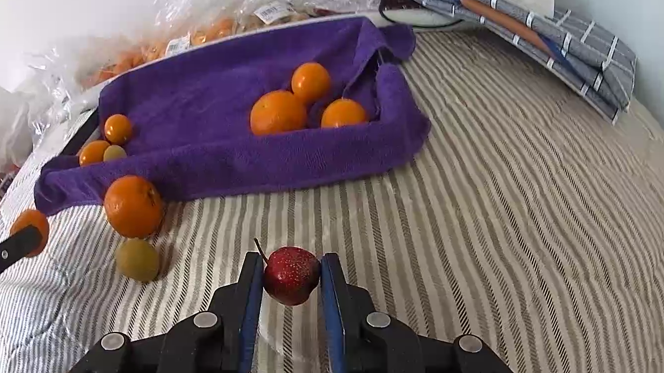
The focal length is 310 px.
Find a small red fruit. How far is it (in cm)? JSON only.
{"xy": [291, 281], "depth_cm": 10.9}
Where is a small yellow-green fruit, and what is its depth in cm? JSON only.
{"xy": [138, 258], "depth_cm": 16.1}
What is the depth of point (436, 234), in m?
0.146
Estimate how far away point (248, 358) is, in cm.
7.1
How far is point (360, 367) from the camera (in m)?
0.065
